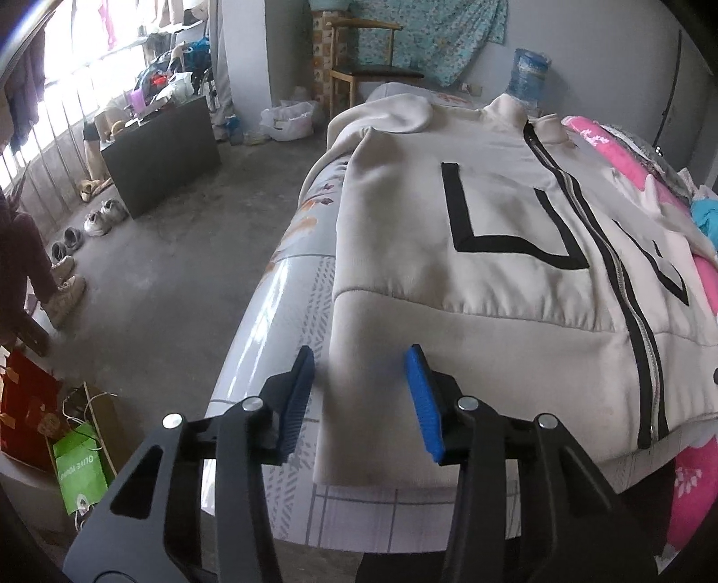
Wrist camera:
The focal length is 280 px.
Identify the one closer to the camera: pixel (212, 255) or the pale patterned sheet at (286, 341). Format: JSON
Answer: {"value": "pale patterned sheet at (286, 341)"}
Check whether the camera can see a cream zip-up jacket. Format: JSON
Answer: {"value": true}
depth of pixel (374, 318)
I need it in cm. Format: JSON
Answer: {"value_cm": 12.0}
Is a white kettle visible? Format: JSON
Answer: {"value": false}
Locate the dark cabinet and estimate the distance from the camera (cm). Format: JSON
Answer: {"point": [161, 152], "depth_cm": 91.3}
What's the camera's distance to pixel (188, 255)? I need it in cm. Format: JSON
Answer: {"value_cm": 85.9}
